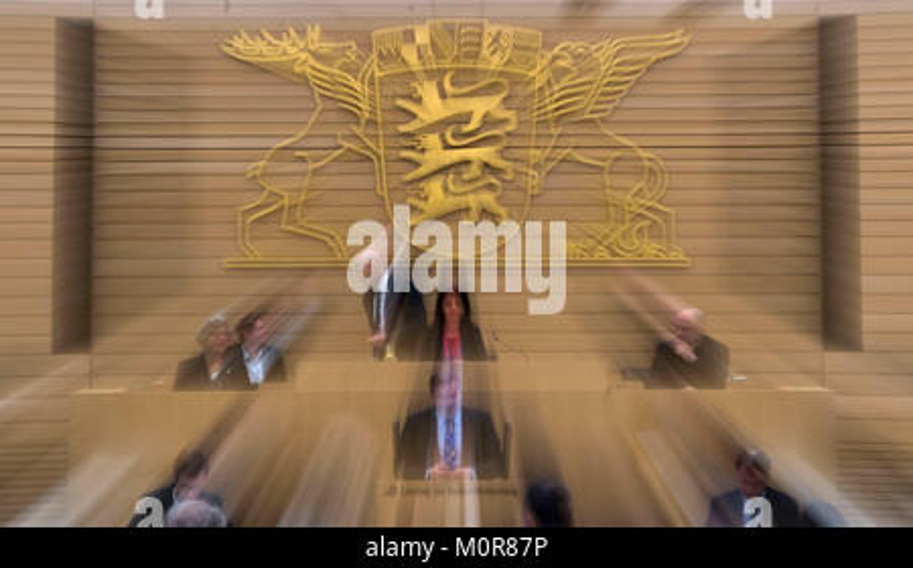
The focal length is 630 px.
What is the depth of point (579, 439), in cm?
431.4
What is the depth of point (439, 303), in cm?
492.6
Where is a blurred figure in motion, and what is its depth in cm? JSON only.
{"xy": [390, 307], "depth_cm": 496.3}
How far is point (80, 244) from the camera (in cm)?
476.2
